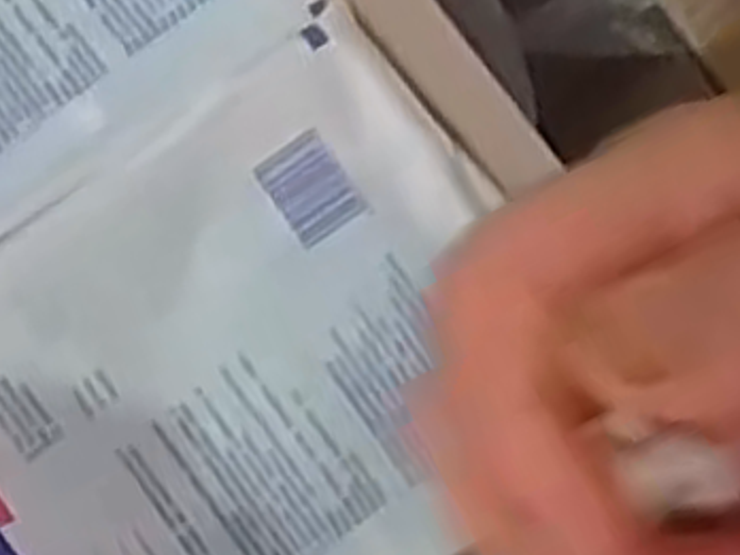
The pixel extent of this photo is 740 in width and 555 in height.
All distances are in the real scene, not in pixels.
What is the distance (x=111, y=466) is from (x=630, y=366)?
210mm

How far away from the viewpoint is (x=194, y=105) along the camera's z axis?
36.9cm

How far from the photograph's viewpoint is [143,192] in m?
0.37

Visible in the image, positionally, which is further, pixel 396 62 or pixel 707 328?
pixel 396 62

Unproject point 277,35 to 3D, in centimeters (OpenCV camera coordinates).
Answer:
(-2.3, -6.0, 37.5)

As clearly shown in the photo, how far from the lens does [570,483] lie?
0.19m

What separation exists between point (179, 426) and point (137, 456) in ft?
0.04

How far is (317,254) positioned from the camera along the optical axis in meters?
0.37

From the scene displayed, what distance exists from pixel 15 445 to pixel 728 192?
0.20 m

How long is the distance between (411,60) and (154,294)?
8.7cm

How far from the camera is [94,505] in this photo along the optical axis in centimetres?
36.1

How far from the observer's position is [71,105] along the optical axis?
37.1 centimetres

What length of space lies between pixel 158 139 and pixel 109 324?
47mm

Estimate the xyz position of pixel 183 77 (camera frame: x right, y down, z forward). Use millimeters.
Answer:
(-46, -49, 372)

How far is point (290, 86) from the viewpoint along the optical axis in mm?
372

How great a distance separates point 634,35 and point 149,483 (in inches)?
11.00

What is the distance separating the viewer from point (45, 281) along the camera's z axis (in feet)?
1.18

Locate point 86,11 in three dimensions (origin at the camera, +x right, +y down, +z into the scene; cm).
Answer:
(-7.1, -6.6, 37.6)

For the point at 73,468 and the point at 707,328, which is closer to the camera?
the point at 707,328

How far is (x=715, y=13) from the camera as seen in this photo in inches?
21.84
